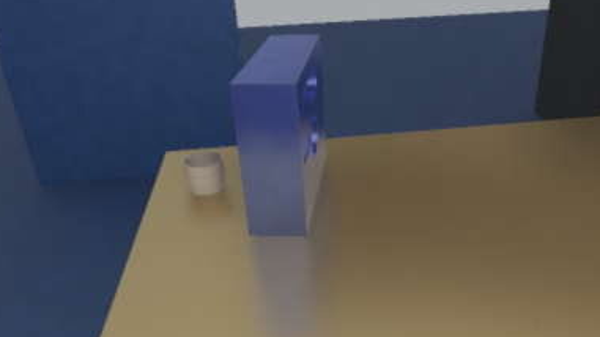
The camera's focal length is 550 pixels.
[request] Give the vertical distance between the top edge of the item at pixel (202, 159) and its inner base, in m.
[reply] 0.040 m
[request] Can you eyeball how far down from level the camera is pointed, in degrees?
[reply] 26 degrees
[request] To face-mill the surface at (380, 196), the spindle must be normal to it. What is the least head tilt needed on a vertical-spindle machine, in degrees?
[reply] 0 degrees
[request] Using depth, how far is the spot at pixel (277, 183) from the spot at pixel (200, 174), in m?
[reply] 0.159 m
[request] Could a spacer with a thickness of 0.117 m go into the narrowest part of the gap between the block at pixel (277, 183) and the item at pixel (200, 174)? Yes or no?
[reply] no
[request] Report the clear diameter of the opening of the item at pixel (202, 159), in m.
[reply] 0.049 m
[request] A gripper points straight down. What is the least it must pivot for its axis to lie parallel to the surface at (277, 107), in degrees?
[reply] 0 degrees
